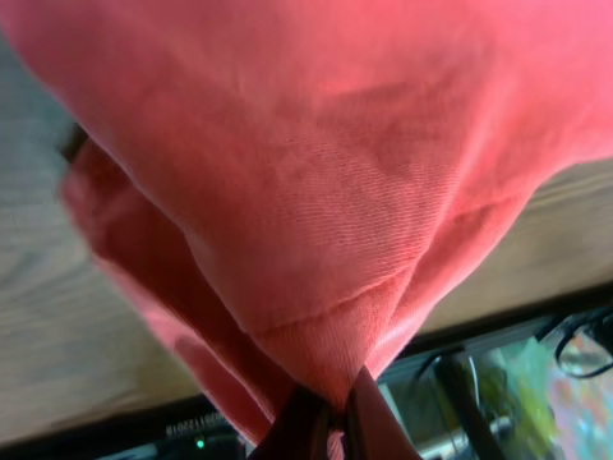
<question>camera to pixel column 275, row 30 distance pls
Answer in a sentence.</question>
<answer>Relative to the camera, pixel column 275, row 30 sits at a depth of 137 millimetres.</answer>
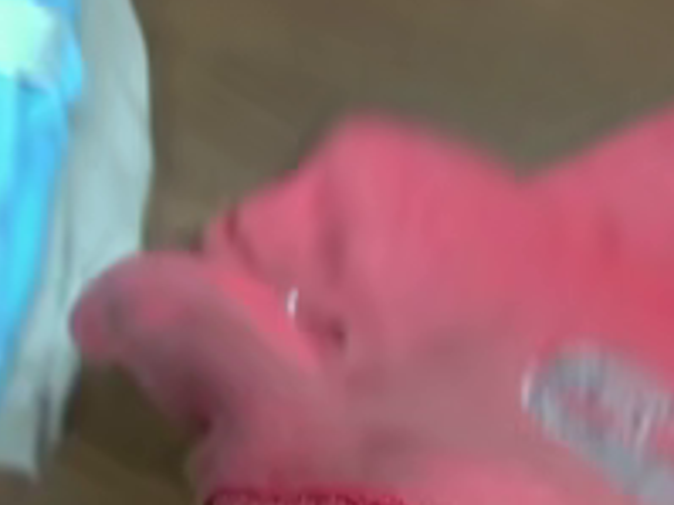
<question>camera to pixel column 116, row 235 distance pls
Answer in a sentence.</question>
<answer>Relative to the camera, pixel column 116, row 235 sits at a depth of 466 millimetres.</answer>
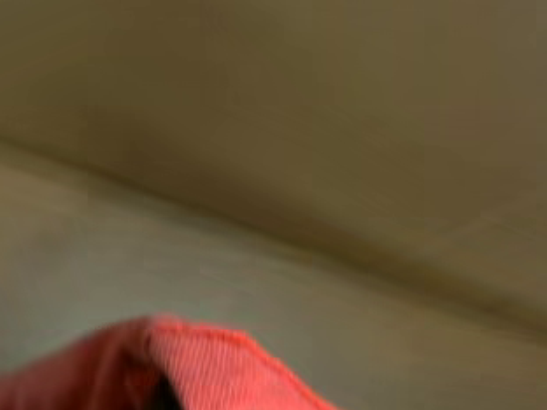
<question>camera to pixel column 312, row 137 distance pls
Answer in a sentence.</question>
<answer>Relative to the camera, pixel column 312, row 137 sits at a depth of 388 millimetres.</answer>
